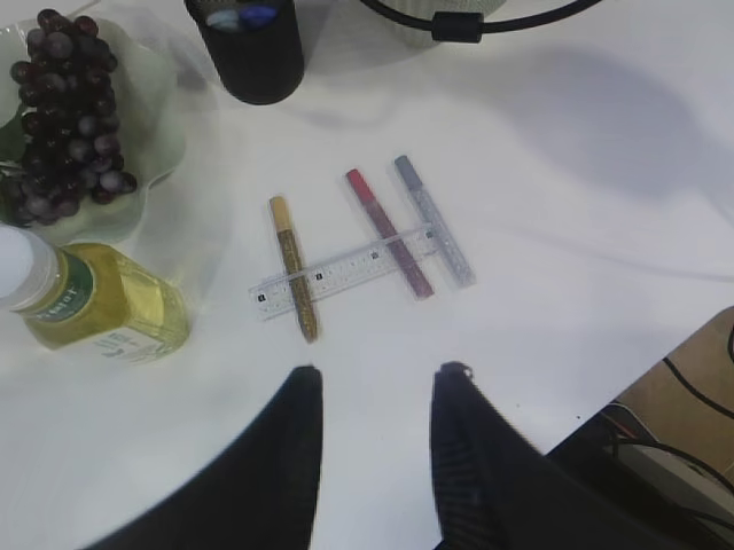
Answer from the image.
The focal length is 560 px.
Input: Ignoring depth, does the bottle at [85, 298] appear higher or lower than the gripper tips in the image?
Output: higher
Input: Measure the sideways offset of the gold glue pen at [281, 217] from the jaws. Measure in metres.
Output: 0.079 metres left
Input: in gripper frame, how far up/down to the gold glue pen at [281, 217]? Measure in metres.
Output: 0.070 metres down
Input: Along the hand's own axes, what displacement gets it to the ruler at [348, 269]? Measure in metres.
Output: 0.021 metres left, 0.110 metres down, 0.341 metres forward
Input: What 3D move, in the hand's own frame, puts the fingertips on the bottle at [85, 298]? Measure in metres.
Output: 0.163 metres left, 0.065 metres down, 0.189 metres forward
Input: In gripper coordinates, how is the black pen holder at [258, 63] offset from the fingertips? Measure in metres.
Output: 0.094 metres left, 0.054 metres up, 0.385 metres forward
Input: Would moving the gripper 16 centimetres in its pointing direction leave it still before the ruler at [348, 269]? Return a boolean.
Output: true
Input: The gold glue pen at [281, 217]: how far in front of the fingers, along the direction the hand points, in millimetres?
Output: roughly 364 millimetres
